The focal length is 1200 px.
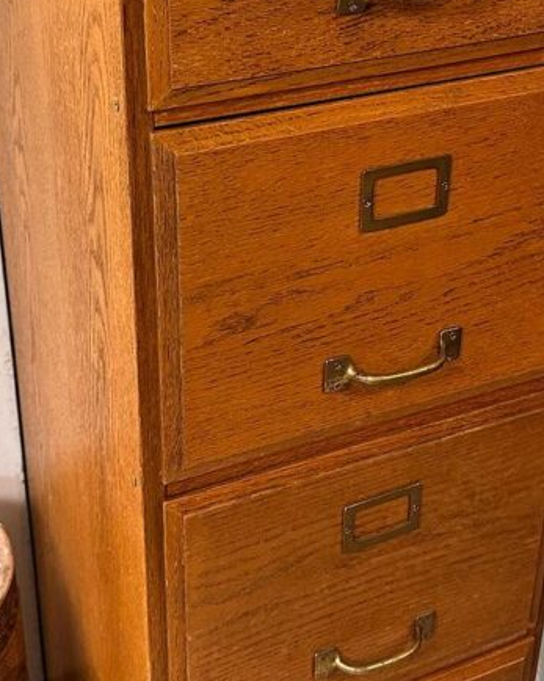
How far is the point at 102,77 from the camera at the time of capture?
2.83 ft

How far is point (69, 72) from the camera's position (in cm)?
94

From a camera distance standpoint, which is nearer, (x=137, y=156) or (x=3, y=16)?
(x=137, y=156)

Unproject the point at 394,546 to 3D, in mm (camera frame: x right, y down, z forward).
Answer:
(118, 197, 1184)

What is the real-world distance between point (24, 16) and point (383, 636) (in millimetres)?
696

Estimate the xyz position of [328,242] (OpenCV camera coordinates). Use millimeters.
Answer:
(45, -79, 959)

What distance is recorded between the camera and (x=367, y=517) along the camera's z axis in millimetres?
1146

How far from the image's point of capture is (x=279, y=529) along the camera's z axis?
1094mm

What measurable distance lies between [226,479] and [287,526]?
9 centimetres

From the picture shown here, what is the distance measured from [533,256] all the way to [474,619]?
427 mm

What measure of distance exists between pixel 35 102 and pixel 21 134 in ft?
0.27

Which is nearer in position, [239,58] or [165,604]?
[239,58]

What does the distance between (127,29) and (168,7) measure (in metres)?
0.03

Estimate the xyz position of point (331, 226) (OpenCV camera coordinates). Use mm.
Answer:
(47, -91, 953)

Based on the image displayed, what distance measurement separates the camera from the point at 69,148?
99 centimetres

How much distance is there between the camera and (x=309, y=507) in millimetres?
1098

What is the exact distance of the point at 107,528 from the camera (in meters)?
1.15

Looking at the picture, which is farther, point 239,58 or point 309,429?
point 309,429

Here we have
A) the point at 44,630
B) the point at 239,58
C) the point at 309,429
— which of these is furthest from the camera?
the point at 44,630

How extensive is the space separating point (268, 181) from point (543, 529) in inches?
22.4

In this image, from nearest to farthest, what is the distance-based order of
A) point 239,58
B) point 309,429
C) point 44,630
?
1. point 239,58
2. point 309,429
3. point 44,630

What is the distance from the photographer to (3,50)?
1.14 metres

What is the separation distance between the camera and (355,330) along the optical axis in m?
1.02
